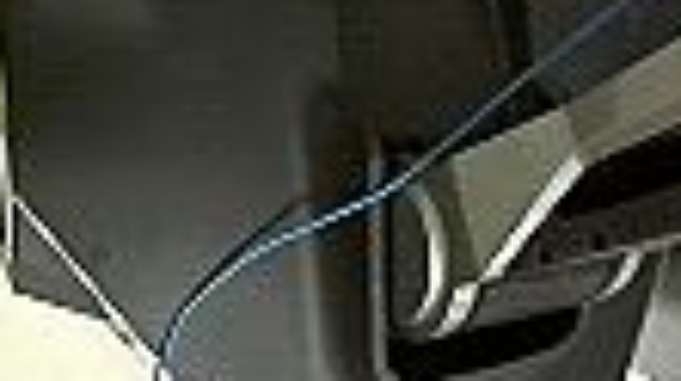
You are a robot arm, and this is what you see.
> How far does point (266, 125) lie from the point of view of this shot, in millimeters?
393
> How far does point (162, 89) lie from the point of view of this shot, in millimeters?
371
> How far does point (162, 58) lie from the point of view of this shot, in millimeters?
373
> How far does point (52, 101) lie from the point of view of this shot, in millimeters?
344
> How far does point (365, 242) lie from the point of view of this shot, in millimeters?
389
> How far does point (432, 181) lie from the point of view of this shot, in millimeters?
369
